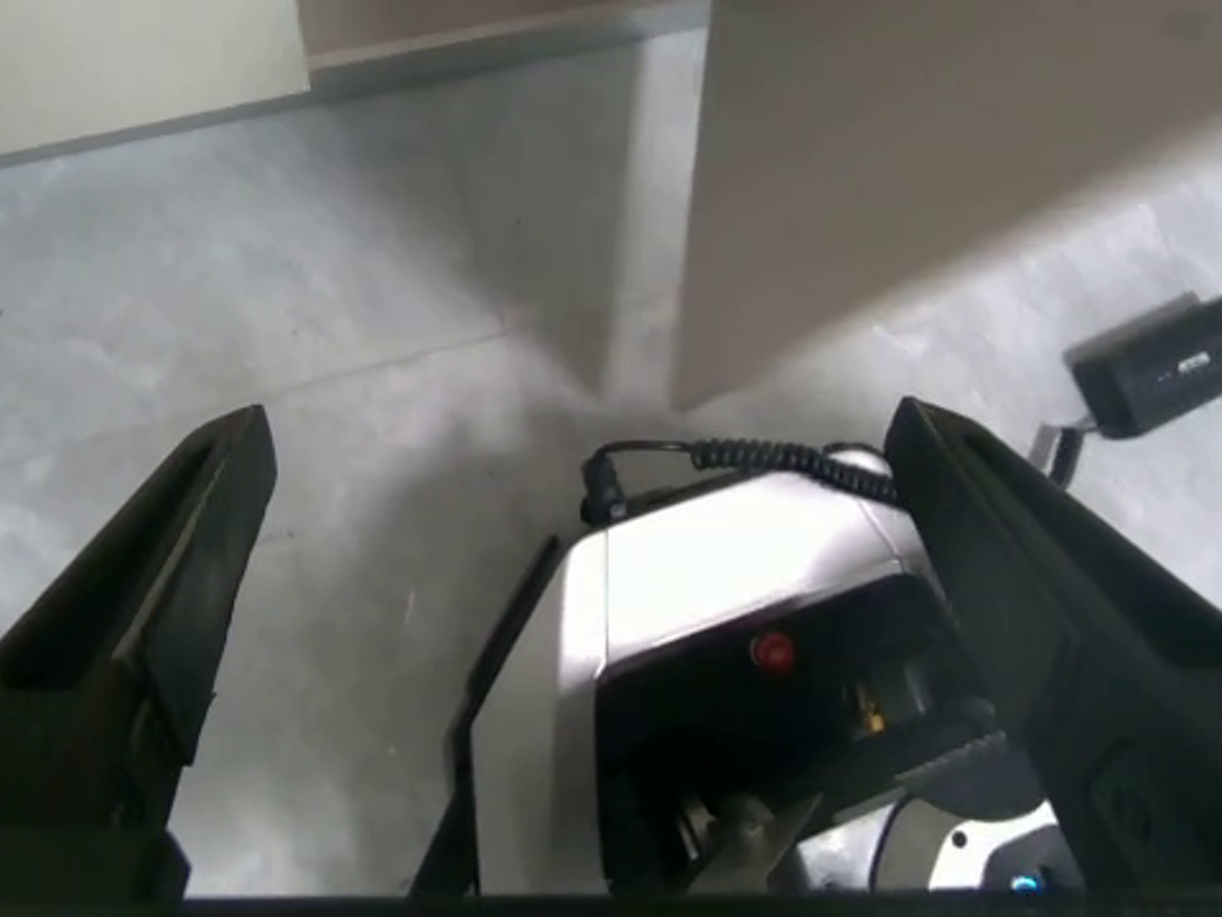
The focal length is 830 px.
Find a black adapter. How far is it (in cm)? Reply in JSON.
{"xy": [1192, 352], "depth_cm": 89.3}
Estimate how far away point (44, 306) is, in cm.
76.7
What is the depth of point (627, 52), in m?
0.886
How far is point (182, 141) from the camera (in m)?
0.802
